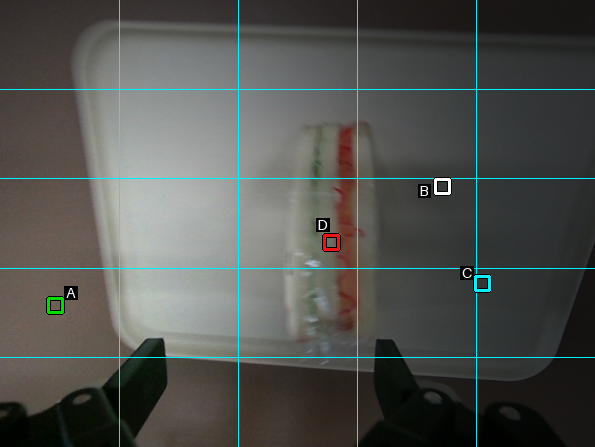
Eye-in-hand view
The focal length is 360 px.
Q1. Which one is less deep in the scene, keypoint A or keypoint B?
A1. Keypoint B.

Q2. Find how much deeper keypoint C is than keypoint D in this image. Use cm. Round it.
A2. About 10 centimetres.

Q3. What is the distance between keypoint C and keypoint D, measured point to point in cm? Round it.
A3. About 17 centimetres.

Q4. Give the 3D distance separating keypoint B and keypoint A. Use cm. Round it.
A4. About 35 centimetres.

